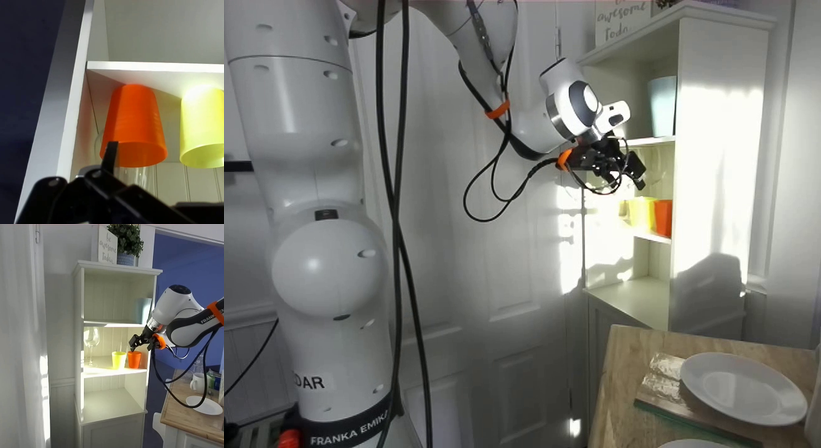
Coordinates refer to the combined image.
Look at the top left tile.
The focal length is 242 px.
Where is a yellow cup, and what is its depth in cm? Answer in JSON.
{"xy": [208, 123], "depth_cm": 26.7}
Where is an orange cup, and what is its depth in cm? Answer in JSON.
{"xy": [135, 122], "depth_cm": 25.7}
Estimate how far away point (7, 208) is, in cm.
423.2
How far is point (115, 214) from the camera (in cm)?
9.5
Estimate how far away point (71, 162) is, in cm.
21.4
